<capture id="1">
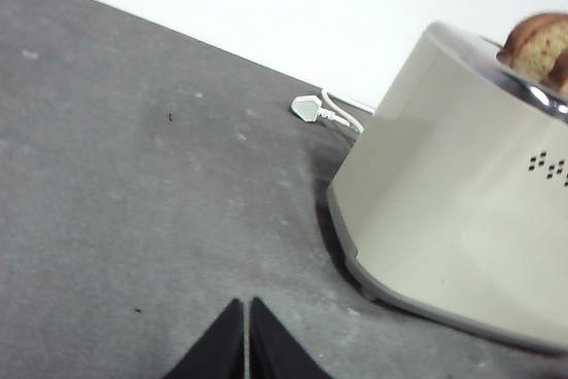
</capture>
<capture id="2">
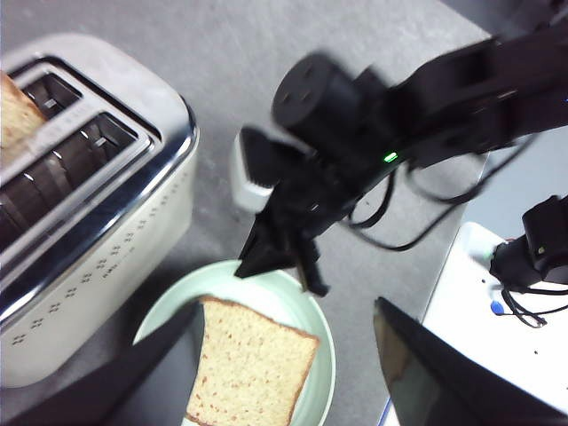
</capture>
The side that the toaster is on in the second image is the left.
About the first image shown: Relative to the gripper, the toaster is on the right.
